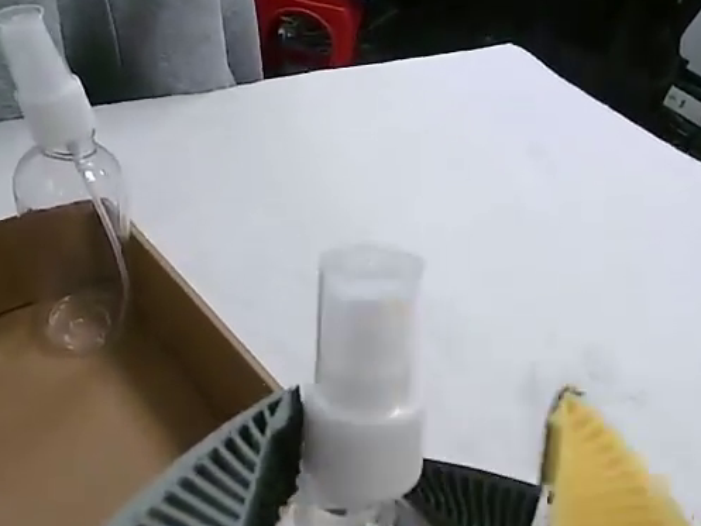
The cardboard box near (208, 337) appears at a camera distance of 28.4 centimetres.
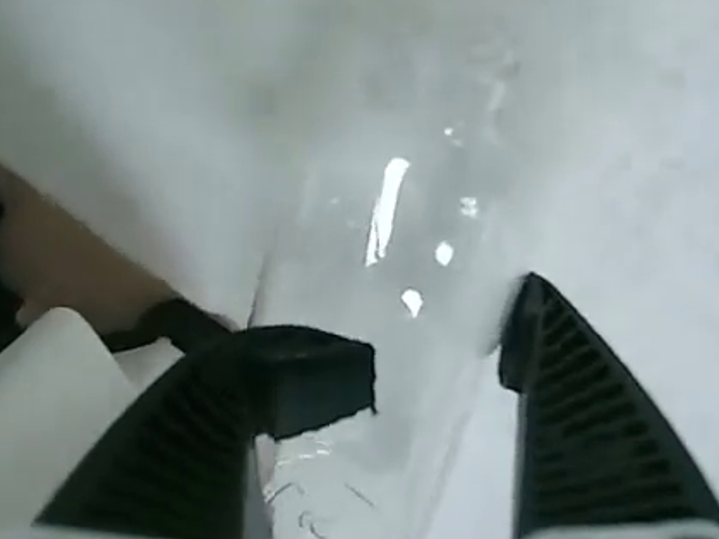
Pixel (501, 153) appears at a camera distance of 13.2 centimetres.
